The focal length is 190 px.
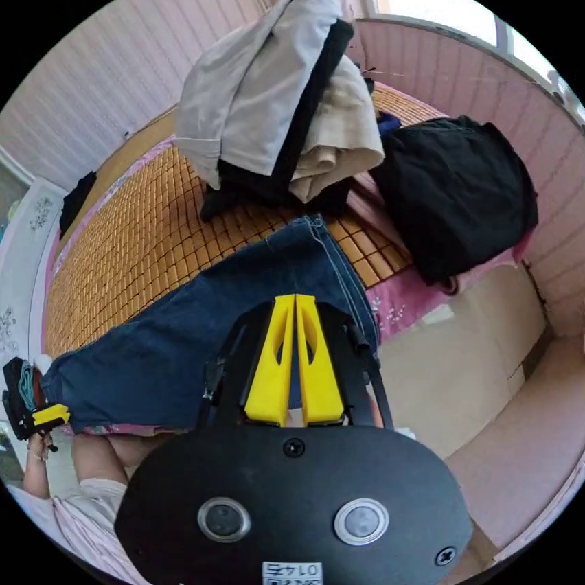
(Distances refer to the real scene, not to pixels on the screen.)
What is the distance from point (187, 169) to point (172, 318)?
463 millimetres

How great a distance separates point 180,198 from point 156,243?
134mm

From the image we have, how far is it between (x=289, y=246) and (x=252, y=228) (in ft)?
0.44

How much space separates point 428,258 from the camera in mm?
216

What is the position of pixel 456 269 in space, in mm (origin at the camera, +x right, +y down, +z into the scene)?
(209, -30, 194)

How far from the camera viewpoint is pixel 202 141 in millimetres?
214

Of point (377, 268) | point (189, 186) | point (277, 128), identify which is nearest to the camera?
point (277, 128)

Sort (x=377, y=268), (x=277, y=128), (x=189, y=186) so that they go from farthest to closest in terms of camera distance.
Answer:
(x=189, y=186)
(x=377, y=268)
(x=277, y=128)

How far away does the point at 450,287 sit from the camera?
22.0 centimetres

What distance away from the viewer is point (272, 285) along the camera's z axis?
0.25m

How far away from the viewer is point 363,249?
27.6 centimetres

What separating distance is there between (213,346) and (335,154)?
31.0 cm

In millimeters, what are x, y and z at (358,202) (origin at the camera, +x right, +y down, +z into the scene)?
(104, -143, 277)

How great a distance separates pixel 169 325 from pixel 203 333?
0.06m

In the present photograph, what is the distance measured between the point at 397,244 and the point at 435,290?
9.5cm

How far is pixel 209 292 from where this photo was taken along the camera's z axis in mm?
264

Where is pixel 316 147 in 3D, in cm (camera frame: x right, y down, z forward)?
(3.2, -19.3, 21.7)

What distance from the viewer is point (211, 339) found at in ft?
0.82

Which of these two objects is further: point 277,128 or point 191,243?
point 191,243

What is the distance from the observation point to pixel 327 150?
8.32 inches

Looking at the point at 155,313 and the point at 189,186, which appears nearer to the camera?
the point at 155,313

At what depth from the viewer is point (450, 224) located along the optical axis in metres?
0.19

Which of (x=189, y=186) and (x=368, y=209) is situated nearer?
(x=368, y=209)
